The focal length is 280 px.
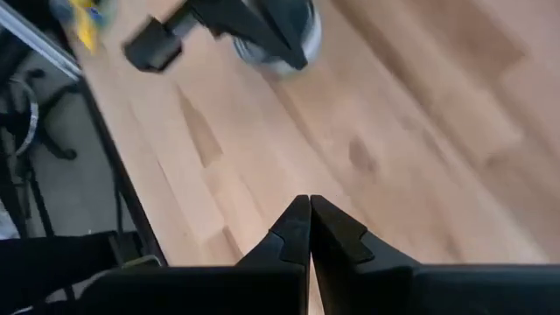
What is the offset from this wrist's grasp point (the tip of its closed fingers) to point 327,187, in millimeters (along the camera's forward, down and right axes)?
(158, 9, 29)

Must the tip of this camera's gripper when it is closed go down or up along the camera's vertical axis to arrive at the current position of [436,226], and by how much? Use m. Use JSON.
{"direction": "down", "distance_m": 0.038}

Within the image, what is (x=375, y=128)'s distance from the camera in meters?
0.256

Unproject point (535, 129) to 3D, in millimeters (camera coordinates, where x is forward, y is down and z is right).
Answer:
(213, -22, 189)

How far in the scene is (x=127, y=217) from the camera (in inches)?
13.72

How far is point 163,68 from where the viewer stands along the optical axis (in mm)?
223

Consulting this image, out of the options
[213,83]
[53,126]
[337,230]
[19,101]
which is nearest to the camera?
[337,230]

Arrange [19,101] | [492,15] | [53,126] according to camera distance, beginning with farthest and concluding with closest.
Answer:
[19,101] → [53,126] → [492,15]

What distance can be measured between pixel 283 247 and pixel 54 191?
1.998 m

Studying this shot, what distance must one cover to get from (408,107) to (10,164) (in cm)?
233.3

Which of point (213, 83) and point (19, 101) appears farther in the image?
point (19, 101)

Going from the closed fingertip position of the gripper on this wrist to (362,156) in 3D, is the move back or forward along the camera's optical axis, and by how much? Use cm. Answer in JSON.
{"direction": "forward", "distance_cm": 14.9}

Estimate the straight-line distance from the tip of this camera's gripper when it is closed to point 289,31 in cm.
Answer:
15.1

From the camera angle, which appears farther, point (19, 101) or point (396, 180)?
point (19, 101)

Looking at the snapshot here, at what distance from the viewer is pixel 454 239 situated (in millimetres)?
227

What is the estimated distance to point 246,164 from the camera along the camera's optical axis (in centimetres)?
30.1

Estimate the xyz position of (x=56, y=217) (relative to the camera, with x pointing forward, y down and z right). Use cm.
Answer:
(155.3, 32.8, -127.2)

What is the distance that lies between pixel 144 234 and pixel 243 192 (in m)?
0.143

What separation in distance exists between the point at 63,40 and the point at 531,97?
0.589 metres

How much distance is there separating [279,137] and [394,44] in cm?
13.7

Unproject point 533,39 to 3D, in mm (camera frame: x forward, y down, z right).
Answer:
(218, -92, 192)

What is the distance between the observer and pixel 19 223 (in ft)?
5.453

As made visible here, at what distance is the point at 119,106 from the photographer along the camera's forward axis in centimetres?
37.7

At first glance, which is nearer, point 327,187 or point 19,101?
point 327,187

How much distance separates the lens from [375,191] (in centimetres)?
25.2

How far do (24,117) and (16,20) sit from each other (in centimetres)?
176.3

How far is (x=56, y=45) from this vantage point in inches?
15.72
